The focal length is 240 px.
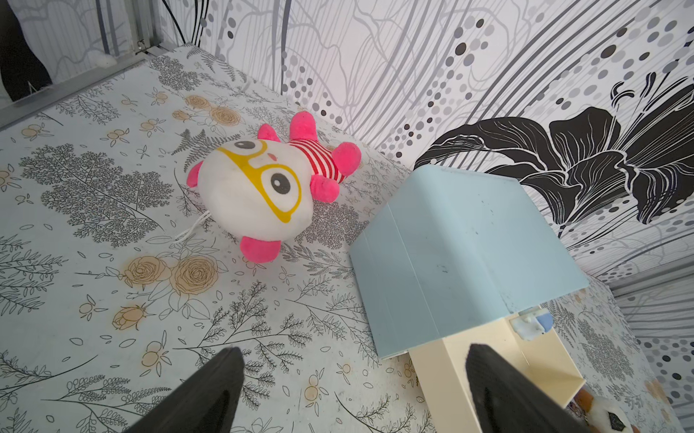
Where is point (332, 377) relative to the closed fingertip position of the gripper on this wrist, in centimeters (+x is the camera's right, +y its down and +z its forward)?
(-1.9, 10.2, 15.4)

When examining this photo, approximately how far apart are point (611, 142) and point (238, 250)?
2.085 feet

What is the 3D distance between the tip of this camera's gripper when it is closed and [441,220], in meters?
0.139

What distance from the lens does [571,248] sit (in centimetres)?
62.0

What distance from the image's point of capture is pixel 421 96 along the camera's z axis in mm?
430

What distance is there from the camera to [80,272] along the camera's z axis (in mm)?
207

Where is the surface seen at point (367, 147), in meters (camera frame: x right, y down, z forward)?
(0.033, -0.134, 0.496)

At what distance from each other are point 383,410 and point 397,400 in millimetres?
20

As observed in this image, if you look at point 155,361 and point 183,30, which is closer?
point 155,361

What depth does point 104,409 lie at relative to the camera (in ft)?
0.572

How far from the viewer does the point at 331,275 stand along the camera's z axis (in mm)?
309

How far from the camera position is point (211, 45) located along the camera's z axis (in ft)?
1.386

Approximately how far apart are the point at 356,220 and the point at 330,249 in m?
0.071

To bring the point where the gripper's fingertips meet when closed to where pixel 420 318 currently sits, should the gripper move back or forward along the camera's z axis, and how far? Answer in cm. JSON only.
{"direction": "forward", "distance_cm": 12.2}

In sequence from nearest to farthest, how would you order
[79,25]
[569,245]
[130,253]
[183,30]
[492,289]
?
[492,289] < [130,253] < [79,25] < [183,30] < [569,245]

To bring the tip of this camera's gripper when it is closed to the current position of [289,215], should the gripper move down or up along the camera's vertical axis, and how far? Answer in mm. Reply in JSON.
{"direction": "up", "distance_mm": 52}

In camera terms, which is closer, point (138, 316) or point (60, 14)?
point (138, 316)

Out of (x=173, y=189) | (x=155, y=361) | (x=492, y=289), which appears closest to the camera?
(x=492, y=289)

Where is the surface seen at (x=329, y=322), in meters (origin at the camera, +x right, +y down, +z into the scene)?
(-0.025, 0.111, 0.278)

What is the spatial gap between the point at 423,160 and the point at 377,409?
41.5 centimetres

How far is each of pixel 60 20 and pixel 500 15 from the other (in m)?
0.580

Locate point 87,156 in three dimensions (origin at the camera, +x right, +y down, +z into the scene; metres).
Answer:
(-0.278, -0.061, 0.257)

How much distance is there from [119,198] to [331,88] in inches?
13.53

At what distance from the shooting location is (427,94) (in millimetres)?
428

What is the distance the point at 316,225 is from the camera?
0.338 meters

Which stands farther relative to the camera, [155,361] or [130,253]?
[130,253]

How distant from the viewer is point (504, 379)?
0.074 metres
